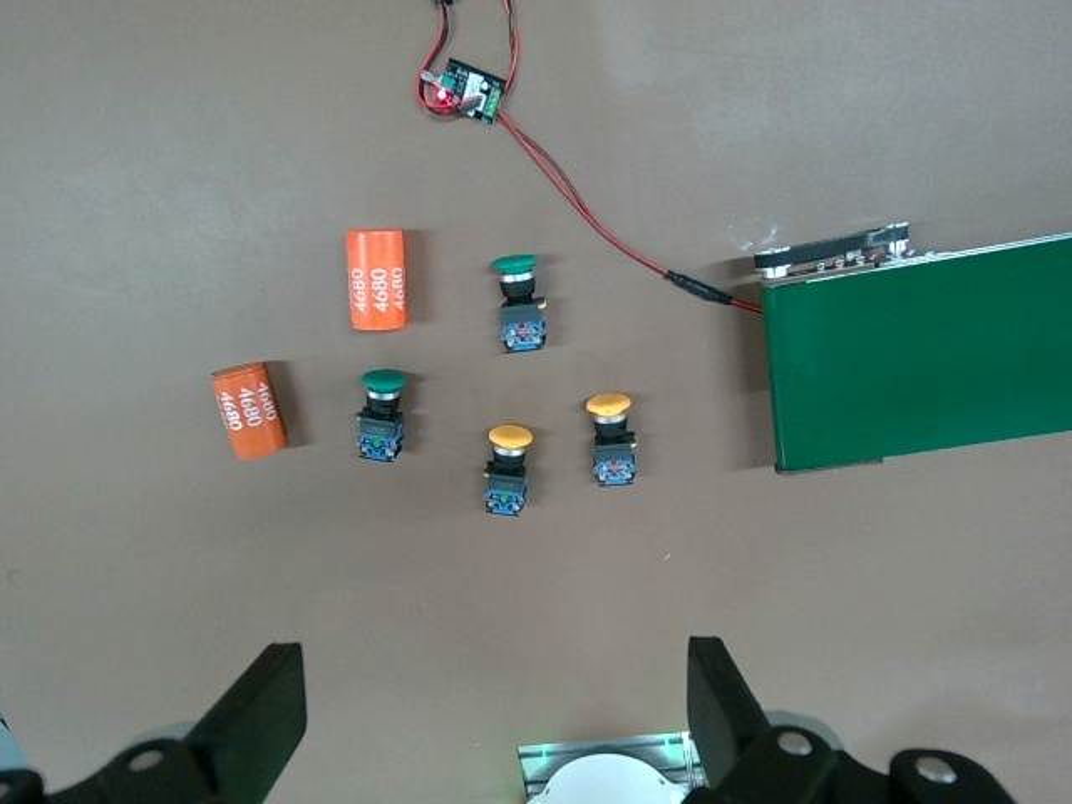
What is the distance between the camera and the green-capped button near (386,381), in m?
0.570 meters
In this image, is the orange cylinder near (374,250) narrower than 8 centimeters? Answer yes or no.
yes
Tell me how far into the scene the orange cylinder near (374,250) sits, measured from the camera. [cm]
52.4 centimeters
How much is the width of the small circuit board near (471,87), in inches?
1.3 inches
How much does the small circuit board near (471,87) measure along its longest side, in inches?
2.0 inches
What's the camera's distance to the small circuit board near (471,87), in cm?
51.1 centimeters
